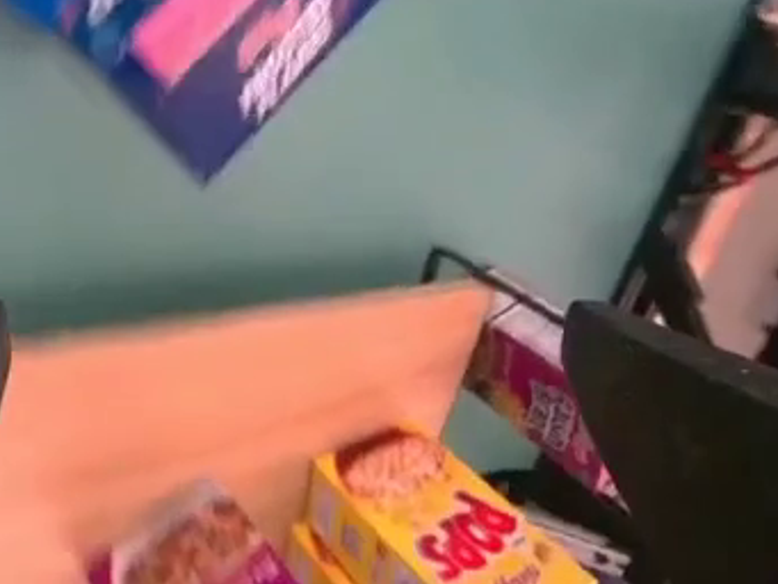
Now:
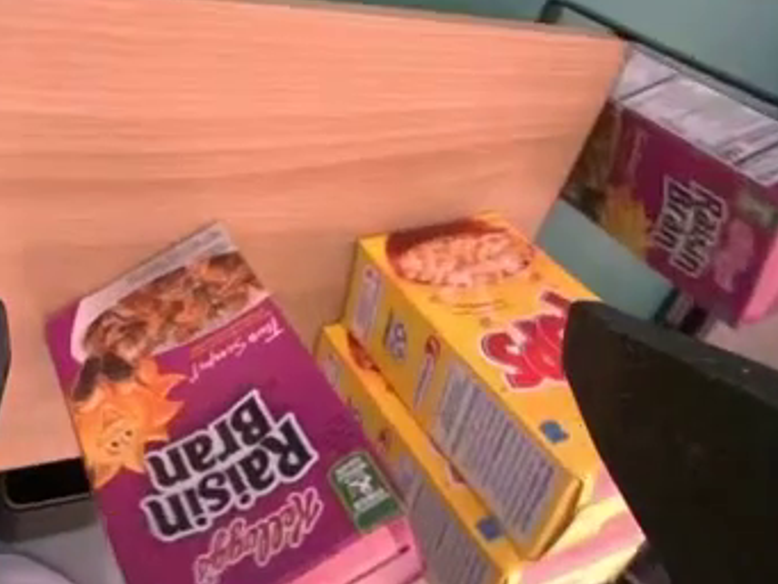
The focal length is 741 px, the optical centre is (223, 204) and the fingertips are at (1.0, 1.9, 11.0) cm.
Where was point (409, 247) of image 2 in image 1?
[352, 464]
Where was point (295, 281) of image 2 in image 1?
[267, 495]
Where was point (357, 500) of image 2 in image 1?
out of view
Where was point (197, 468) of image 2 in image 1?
out of view
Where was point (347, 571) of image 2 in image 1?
out of view
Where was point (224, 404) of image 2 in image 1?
out of view
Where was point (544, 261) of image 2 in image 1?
[452, 461]
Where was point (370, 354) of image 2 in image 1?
[330, 549]
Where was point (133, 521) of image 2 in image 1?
out of view
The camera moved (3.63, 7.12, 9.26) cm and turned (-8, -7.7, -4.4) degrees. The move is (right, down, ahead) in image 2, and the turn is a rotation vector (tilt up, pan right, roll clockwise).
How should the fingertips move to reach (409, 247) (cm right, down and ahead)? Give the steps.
Match in image 1: (352, 464)
Lens distortion: small
Corrected for the turn = (352, 464) rotated by (8, 7.7, 4.4) degrees = (434, 371)
Shift in y = 371 - 247 = 124 px
Pixels from centre = 371 - 204 = 167 px
Depth = (focal length · move down - pixels from centre · move ahead) / shift = (741 · 7.12 - 167 · 9.26) / 124 = (5275.92 - 1546.42) / 124 = 3729.5 / 124 = 30.1 cm
Right of the camera = (x - centre x) · depth / focal length = (409 - 223) · 30.1 / 741 = 7.6 cm
Down from the camera = (y - centre y) · depth / focal length = (247 - 204) · 30.1 / 741 = 1.7 cm
Offset = (right, down, depth) - fingertips = (7.6, 1.7, 30.1) - (1.0, 1.9, 11.0) = (6.6, -0.2, 19.1) cm
If I closed now, would that point be between the fingertips? no
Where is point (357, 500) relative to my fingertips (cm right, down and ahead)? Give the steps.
Match in image 1: out of view, so can't triangulate
Depth ≈ 18.3 cm
Right of the camera = (x - centre x) · depth / focal length = (357 - 223) · 18.3 / 741 = 3.3 cm
Down from the camera = (y - centre y) · depth / focal length = (500 - 204) · 18.3 / 741 = 7.3 cm
Offset = (right, down, depth) - fingertips = (3.3, 7.3, 18.3) - (1.0, 1.9, 11.0) = (2.3, 5.4, 7.3) cm
If I closed now, would that point be between the fingertips? no
